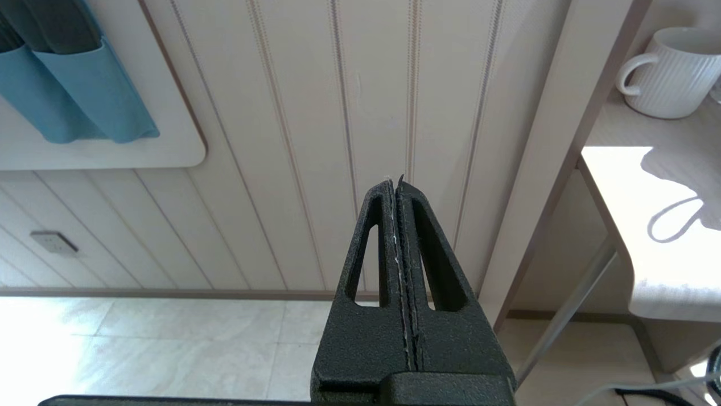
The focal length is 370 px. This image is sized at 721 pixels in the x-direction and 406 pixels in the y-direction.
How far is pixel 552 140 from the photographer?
0.552 meters

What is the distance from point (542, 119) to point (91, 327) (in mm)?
1429

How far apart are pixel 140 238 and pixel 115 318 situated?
405mm

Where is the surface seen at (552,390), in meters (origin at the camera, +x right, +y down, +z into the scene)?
(0.514, 0.501, 0.976)

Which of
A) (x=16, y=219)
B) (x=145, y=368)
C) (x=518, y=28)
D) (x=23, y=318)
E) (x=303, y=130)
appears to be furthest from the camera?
(x=23, y=318)

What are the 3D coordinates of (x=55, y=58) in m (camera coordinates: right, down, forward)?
(-0.473, -0.223, 0.574)

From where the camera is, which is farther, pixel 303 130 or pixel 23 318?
pixel 23 318

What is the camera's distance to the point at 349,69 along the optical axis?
0.631 metres

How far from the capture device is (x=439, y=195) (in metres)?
0.833

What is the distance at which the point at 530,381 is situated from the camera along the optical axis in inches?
39.28

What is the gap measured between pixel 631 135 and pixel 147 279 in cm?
128.3

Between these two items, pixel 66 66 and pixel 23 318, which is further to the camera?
pixel 23 318

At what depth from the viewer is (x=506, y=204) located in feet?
2.747

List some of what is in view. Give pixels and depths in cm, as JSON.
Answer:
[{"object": "mug", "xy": [674, 72], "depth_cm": 48.7}]

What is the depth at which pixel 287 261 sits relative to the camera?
3.467 feet

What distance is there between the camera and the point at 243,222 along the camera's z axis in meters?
0.937

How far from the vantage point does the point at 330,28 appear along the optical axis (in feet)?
1.911

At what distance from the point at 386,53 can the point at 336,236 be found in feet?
1.623
